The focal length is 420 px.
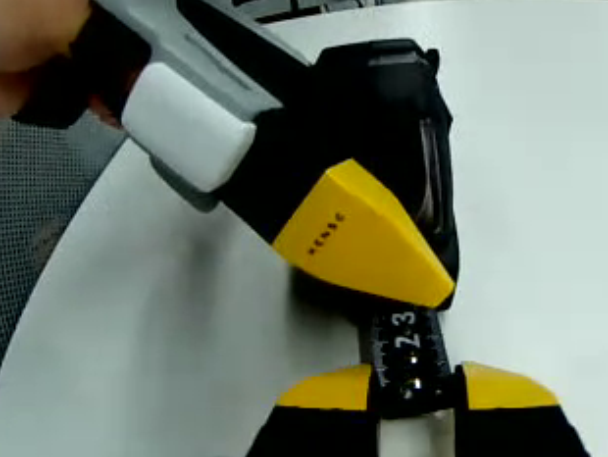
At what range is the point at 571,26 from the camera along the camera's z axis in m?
0.348

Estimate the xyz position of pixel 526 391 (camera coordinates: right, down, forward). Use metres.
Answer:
(0.049, 0.041, 0.083)

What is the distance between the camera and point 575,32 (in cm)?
33.2

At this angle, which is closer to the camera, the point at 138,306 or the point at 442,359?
the point at 442,359

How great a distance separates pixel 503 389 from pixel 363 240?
0.050 m

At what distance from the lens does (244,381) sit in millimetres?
150

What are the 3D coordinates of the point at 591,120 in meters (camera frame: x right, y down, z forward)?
(0.183, -0.068, 0.214)

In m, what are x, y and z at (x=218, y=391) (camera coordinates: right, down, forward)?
(-0.036, 0.062, 0.150)

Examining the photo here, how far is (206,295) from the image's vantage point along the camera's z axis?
0.610 feet

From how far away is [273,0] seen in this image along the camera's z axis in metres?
0.953

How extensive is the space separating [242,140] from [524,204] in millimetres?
147

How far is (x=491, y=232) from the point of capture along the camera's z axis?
0.173m

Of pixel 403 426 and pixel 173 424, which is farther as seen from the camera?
pixel 173 424

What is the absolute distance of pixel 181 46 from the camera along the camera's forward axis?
0.095m

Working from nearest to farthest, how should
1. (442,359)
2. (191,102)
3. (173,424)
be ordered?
(191,102)
(442,359)
(173,424)

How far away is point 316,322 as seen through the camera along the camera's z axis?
0.163 m

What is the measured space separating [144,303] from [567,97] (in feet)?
0.980

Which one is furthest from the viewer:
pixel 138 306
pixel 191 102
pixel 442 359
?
pixel 138 306

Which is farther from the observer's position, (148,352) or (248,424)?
(148,352)

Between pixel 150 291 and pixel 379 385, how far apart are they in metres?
0.129

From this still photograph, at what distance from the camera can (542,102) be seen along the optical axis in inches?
9.50

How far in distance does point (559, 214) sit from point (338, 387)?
0.139 metres

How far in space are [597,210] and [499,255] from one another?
0.196ft
